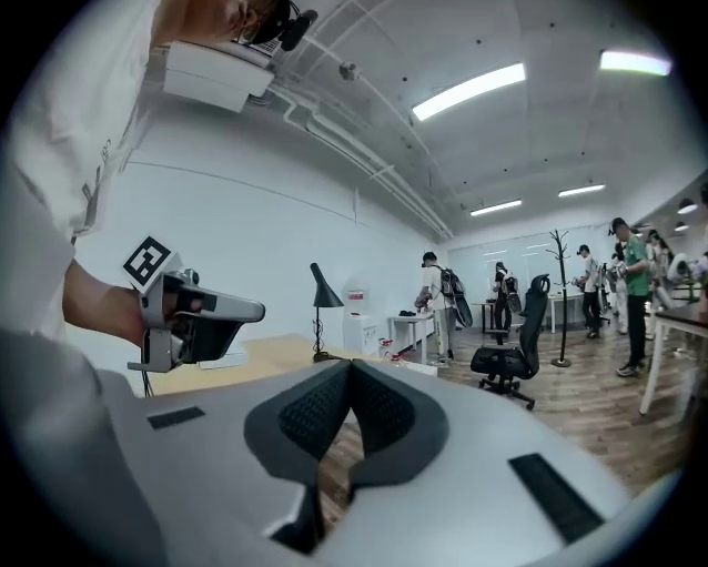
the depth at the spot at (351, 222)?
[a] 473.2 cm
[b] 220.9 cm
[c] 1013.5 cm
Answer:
b
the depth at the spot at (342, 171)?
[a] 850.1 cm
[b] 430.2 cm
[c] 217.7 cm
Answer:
c
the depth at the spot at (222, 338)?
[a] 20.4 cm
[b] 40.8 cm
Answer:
a
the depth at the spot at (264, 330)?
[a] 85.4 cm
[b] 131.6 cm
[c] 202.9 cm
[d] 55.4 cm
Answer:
b
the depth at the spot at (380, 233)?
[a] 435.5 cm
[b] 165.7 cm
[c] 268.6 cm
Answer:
c
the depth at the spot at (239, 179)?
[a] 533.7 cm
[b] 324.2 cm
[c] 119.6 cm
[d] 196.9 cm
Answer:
c
